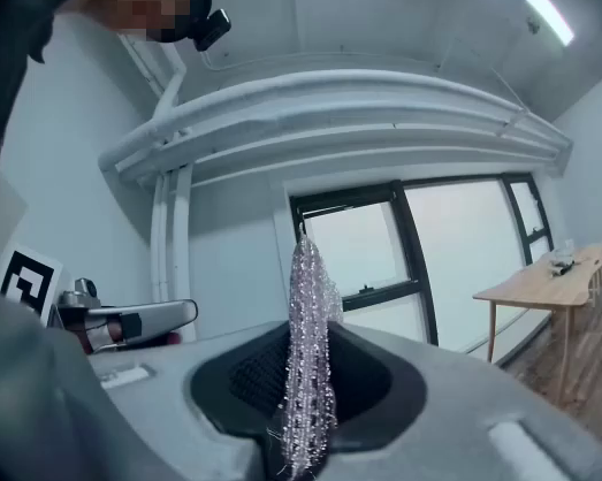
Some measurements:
Query: Which of pixel (309, 310) and pixel (234, 172) is at the greater distance from the camera?
Result: Pixel (234, 172) sits farther back.
Query: Give the depth of pixel (324, 77) relative to the camera. Measure in centimeters.
Result: Looks like 63 centimeters.
Query: Depth reading at pixel (227, 252) (centimeters)?
Result: Roughly 107 centimeters.
Query: Which object has the greater depth, pixel (396, 306) or pixel (319, 373)?
Result: My answer is pixel (396, 306).
Query: I want to know how far pixel (376, 320) is from the camera. Measure in centimeters.
Result: I'd say 123 centimeters.
Query: Pixel (227, 252) is how far from pixel (234, 172) (centimeters)?
Result: Roughly 58 centimeters in a straight line.
